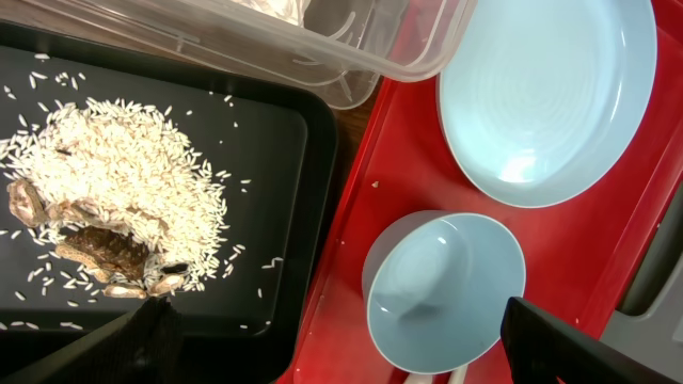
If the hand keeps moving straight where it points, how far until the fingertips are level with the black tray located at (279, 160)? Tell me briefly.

About 141mm, forward only.

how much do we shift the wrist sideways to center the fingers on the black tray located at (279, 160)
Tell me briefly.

Probably 40mm to the left.

